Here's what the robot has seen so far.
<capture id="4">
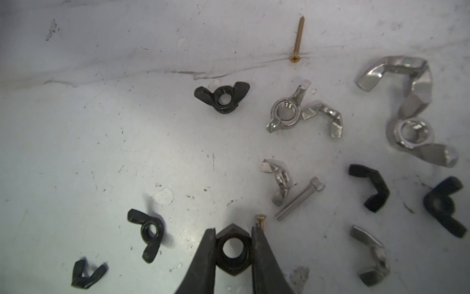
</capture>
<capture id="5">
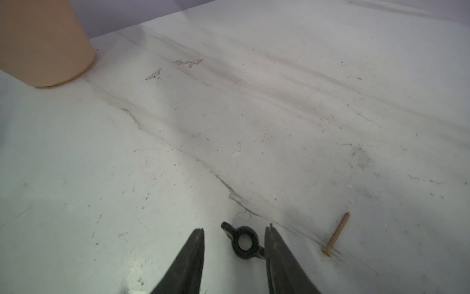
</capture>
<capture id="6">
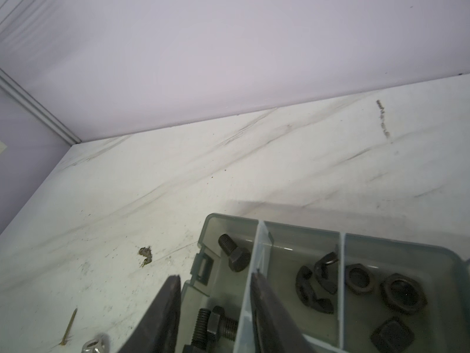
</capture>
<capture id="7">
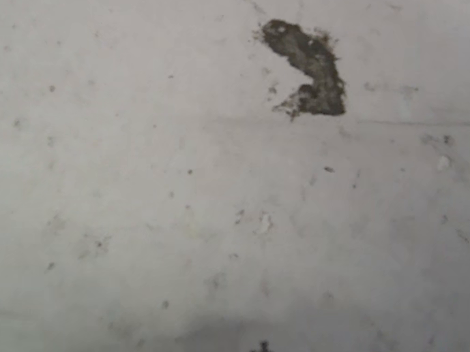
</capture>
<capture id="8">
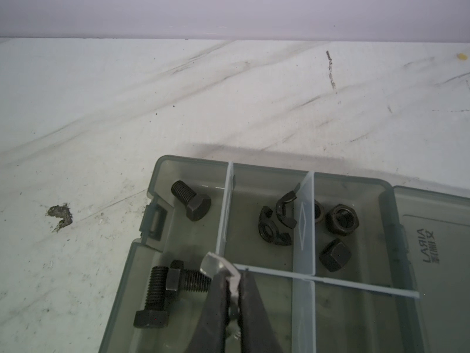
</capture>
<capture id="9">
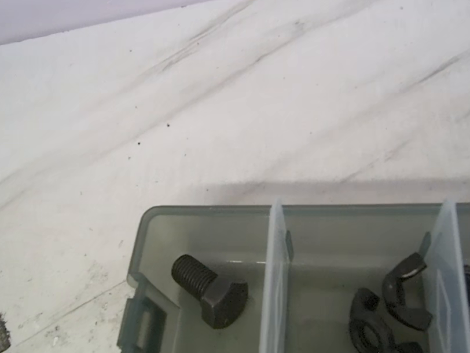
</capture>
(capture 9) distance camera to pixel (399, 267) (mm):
180
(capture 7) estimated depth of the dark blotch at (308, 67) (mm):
132
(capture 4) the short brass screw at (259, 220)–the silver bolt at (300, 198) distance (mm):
29
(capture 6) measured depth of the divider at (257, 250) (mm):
176
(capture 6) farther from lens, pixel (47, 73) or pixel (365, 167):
pixel (47, 73)
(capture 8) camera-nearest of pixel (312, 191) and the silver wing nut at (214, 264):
silver wing nut at (214, 264)
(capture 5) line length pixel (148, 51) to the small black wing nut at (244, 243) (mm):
305
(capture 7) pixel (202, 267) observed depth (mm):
116
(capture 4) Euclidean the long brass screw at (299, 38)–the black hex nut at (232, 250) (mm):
152
